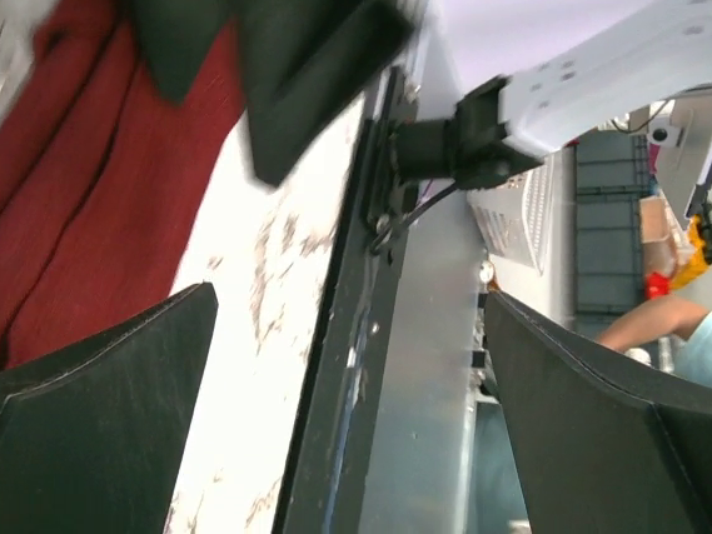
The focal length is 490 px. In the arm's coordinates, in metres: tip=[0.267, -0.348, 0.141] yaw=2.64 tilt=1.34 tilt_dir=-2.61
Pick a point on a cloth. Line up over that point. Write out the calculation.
Cloth: pixel (86, 184)
Spot straight below the gripper: (112, 300)
Error right in the image ~ -0.013 m
Error up in the image ~ 0.044 m
Image right, in the arm's axes = (cos(yaw), sin(yaw)) = (cos(2.64), sin(2.64)) = (-0.877, 0.481)
Image up, in the arm's axes = (-sin(yaw), cos(yaw)) = (-0.481, -0.877)
Move = error right * image right + error up * image up = -0.013 * (-0.877, 0.481) + 0.044 * (-0.481, -0.877) = (-0.010, -0.045) m
New position = tip + move = (0.267, -0.348) + (-0.010, -0.045) = (0.257, -0.393) m
Length of the move = sqrt((-0.010)**2 + (-0.045)**2) = 0.046 m
Lined up to begin with (within 0.02 m)? 0.046 >= 0.02, so no
